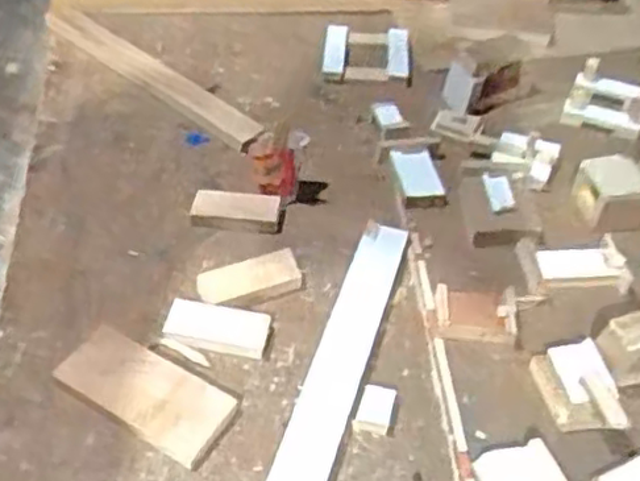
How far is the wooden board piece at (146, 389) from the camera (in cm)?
69.5
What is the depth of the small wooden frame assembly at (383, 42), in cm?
103.2
